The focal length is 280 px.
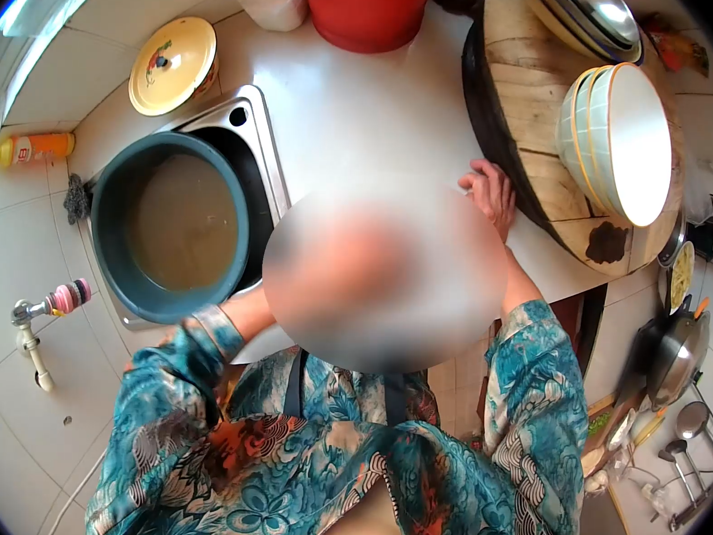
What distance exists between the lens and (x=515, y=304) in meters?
0.30

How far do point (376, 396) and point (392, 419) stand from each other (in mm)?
49

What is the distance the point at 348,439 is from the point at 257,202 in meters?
0.35

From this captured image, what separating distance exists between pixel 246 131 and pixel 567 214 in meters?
0.43

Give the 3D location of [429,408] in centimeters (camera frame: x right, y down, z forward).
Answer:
(12.1, 23.1, 40.6)

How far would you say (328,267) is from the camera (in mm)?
365

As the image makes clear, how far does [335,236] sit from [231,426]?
259mm

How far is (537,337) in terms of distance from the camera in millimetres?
255

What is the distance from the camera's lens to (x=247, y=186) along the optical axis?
40.0 cm

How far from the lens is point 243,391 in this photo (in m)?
0.38

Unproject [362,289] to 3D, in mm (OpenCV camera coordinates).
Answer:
(9, 30, 381)

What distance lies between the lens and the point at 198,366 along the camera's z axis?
0.25 meters

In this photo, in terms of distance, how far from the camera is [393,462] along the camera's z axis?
0.633ft

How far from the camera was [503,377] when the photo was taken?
0.864ft

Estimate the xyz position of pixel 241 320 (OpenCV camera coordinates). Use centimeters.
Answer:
(-13.2, 6.1, 30.0)

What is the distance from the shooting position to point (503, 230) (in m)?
0.34
